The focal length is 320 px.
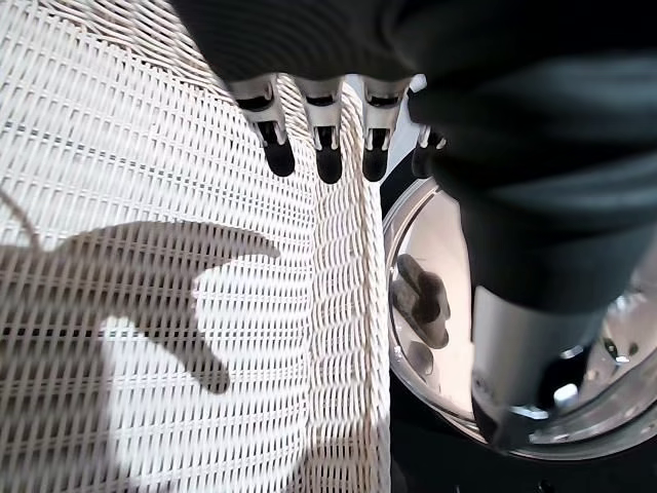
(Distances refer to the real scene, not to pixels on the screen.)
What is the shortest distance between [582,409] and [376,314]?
187 millimetres

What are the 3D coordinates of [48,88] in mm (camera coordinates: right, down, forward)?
(-177, -109, 196)

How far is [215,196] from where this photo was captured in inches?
10.04

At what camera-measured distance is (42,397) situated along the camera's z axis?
166 mm

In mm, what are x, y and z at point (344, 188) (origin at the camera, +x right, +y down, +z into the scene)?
(8, -76, 315)

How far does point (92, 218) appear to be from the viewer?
198mm

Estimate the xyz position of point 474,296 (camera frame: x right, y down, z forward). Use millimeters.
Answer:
(32, 7, 73)

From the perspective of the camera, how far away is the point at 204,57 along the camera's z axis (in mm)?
81

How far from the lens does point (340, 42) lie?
6.8cm

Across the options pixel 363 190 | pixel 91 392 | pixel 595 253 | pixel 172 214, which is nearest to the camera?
pixel 595 253

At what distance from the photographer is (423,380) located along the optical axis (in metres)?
0.314

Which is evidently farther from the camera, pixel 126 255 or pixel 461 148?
pixel 126 255

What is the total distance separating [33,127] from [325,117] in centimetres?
18.4

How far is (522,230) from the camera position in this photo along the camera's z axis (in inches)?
2.19

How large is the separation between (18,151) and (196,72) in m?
0.138

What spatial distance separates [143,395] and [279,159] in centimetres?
16.4

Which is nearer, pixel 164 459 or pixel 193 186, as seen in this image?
pixel 164 459

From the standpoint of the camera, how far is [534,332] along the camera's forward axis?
65 mm

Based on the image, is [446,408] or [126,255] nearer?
[126,255]

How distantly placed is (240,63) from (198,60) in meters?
0.223

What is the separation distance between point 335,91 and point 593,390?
0.306m

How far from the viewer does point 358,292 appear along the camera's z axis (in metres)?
0.280

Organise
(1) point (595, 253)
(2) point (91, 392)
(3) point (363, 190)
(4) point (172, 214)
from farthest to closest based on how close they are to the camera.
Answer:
(3) point (363, 190) → (4) point (172, 214) → (2) point (91, 392) → (1) point (595, 253)
